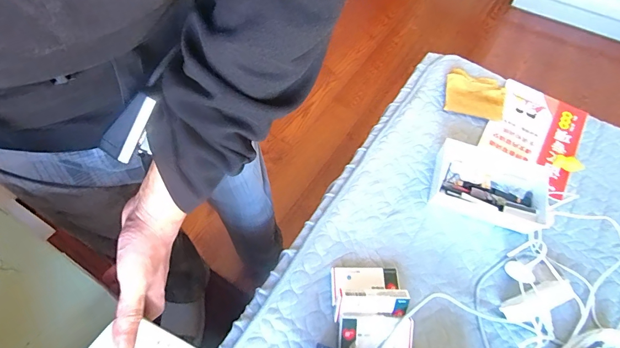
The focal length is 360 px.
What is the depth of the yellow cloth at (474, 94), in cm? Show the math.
Opposite edges: (445, 88), (504, 101)
Real span ~ 15.7 cm
Span in pixels = sqrt((504 - 445)**2 + (101 - 88)**2) = 60 px
Distance from the camera = focal length * real span / span in pixels = 360 * 15.7 / 60 = 94.2 cm
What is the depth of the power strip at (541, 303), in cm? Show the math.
Opposite edges: (505, 317), (570, 284)
Real span ~ 13.3 cm
Span in pixels = sqrt((570 - 505)**2 + (317 - 284)**2) = 73 px
Distance from the camera = focal length * real span / span in pixels = 360 * 13.3 / 73 = 65.6 cm
